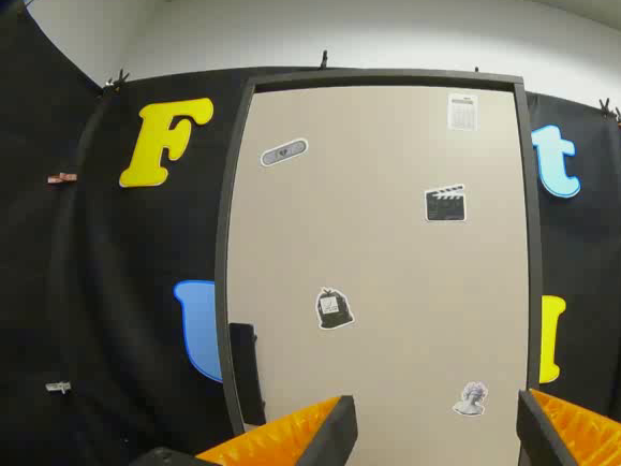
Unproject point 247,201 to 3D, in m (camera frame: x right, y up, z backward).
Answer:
(-0.080, 0.044, -0.429)

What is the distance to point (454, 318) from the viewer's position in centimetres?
34.1

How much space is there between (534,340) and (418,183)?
0.803 feet

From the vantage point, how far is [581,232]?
0.745 m

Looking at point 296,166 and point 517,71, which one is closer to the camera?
point 296,166

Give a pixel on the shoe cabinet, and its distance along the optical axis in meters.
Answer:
[381, 308], 0.365 meters

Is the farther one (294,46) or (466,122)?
(294,46)

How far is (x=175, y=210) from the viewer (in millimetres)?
926

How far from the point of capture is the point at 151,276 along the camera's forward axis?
35.31 inches

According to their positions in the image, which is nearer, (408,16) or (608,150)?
(608,150)

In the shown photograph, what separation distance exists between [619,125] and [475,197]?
953 millimetres

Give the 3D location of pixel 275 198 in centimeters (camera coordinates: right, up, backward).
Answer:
(-4.4, 4.7, -41.9)

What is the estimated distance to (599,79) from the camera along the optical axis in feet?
3.002

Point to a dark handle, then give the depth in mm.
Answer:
[245,375], 388 mm

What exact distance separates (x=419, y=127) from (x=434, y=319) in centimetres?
25.7

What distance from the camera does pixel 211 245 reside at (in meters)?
0.899

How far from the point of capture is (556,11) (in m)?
0.997

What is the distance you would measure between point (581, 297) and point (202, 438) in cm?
116.2

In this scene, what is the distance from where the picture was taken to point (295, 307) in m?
0.390
